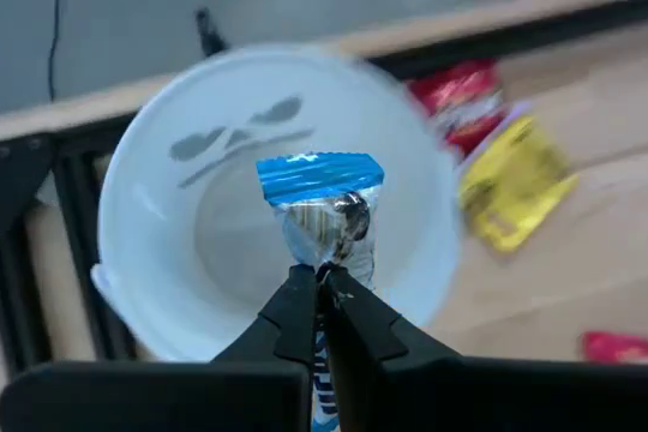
Prompt: Jaw opening for the yellow packet near (x=517, y=180)?
Response: 8 cm.

Prompt: Straight-line distance, the yellow packet near (x=517, y=180) to the red candy packet near (x=459, y=94)?
Response: 7 cm.

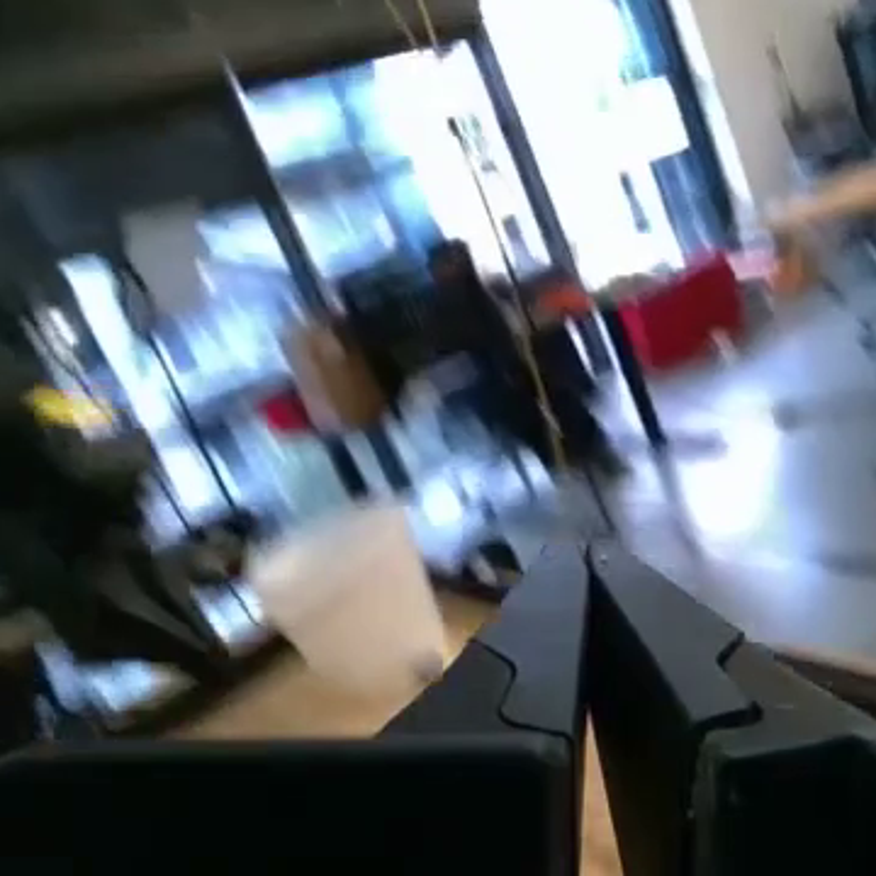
Prompt: Jaw opening for the white bucket near (x=341, y=585)?
Response: 12 cm.

